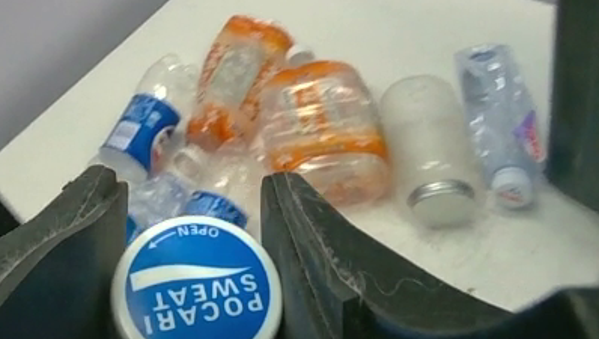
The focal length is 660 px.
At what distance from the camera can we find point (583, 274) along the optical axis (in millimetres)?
565

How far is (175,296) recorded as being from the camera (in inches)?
4.23

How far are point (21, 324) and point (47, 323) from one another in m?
0.010

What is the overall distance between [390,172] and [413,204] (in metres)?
0.043

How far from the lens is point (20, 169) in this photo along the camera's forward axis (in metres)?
0.721

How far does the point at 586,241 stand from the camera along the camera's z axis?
0.581 m

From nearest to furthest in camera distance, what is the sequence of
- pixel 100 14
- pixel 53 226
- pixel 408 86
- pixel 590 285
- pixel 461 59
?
pixel 53 226 < pixel 590 285 < pixel 408 86 < pixel 461 59 < pixel 100 14

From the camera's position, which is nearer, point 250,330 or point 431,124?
point 250,330

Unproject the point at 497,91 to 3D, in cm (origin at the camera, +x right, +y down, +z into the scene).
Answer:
(18.5, -7.6, 64.8)

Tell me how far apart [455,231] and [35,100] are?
0.532m

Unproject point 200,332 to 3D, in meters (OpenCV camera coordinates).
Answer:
(-0.016, 0.026, 0.106)

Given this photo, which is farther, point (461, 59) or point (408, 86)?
point (461, 59)

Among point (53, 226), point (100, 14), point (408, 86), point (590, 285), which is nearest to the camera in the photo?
point (53, 226)

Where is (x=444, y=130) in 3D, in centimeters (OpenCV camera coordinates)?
(12.4, -3.6, 59.2)

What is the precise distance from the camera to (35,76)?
785mm

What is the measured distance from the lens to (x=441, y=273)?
1.911ft

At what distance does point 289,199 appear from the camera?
12.1 centimetres

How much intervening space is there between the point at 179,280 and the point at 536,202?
546 millimetres

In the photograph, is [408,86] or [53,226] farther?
[408,86]

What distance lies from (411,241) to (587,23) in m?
0.246

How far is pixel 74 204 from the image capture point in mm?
112

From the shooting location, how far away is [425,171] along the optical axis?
1.874 feet
